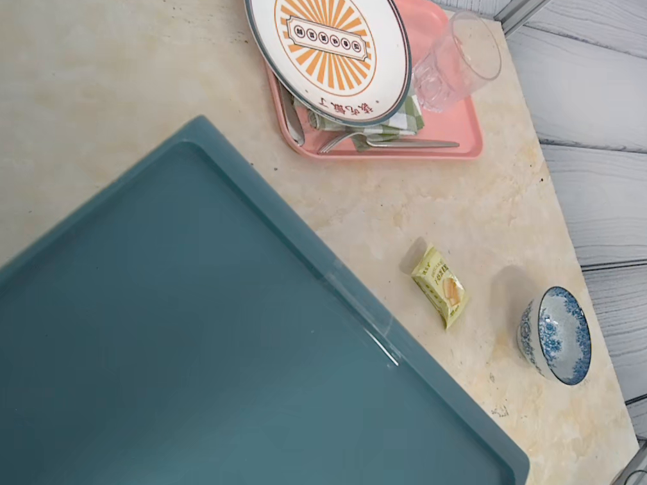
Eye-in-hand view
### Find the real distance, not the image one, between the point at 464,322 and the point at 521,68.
47.0 cm

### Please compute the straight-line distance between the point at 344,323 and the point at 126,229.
7.8 cm

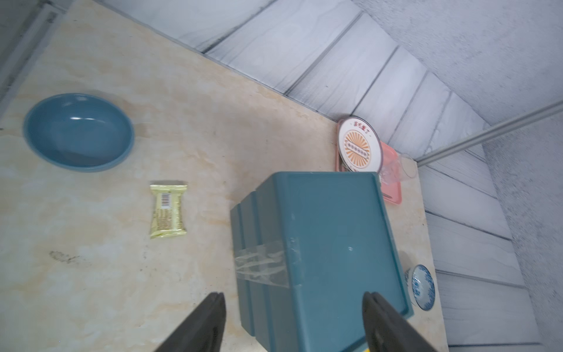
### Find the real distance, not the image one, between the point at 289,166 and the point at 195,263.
29.5 cm

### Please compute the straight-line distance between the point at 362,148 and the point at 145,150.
59.3 cm

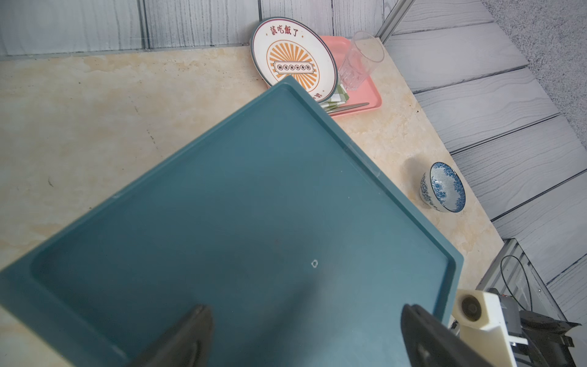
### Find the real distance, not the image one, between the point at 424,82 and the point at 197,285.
78.5 cm

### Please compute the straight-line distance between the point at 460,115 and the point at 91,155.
83.7 cm

